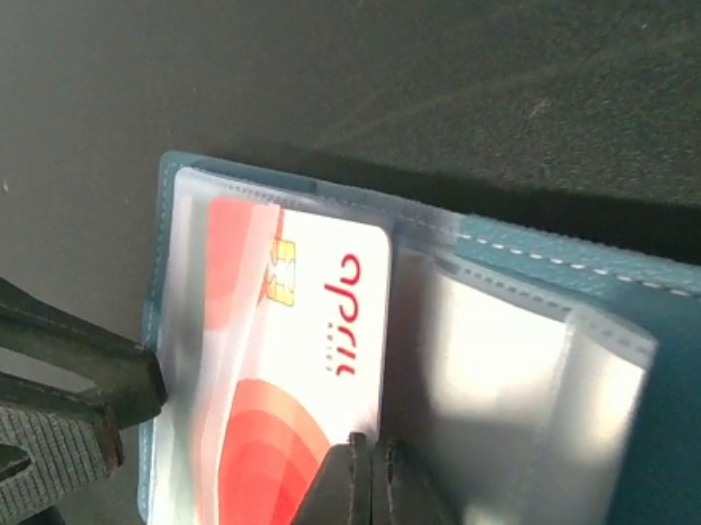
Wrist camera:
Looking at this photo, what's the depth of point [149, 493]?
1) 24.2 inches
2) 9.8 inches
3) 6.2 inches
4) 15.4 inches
3) 6.2 inches

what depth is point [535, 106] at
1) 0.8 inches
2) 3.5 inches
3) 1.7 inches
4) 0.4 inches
2) 3.5 inches

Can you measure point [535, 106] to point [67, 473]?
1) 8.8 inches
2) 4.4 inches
2) 4.4 inches

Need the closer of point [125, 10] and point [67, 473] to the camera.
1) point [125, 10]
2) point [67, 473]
2) point [67, 473]

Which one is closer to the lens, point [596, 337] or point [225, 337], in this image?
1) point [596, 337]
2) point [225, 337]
1) point [596, 337]

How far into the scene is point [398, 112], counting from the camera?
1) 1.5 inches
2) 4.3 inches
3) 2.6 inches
2) 4.3 inches

